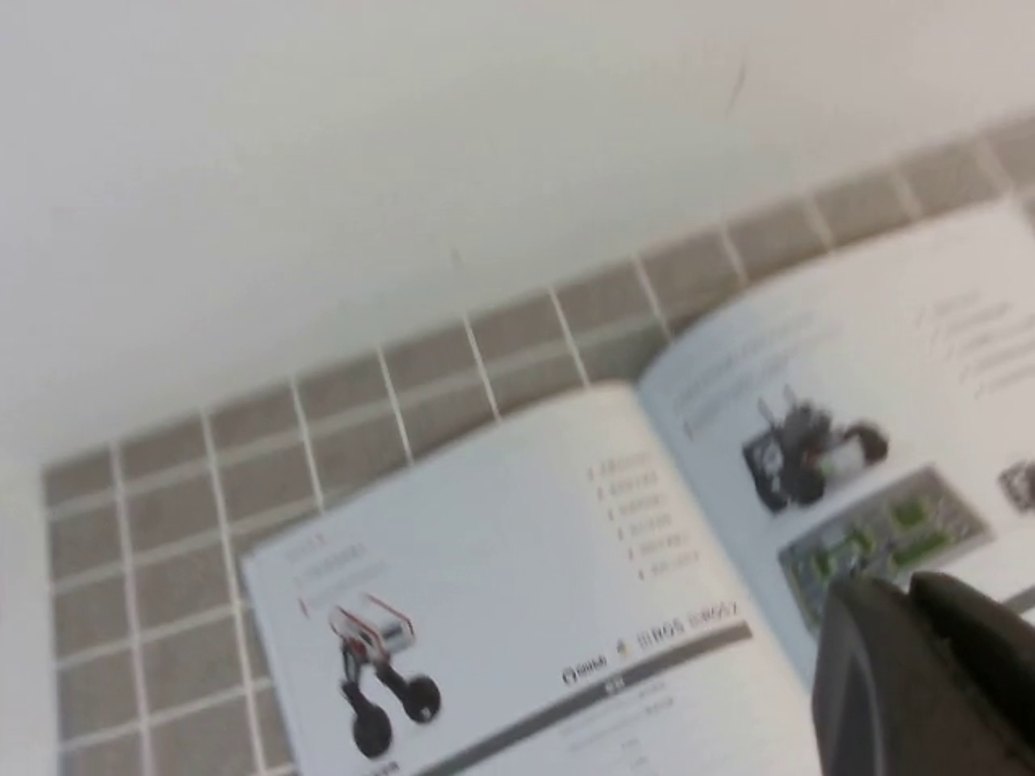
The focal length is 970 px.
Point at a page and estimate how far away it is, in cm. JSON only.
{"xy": [555, 607], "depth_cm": 45.8}
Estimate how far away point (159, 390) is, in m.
0.526
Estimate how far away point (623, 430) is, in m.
0.512
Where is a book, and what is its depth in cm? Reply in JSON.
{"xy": [584, 590], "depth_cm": 46.0}
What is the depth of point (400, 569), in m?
0.487
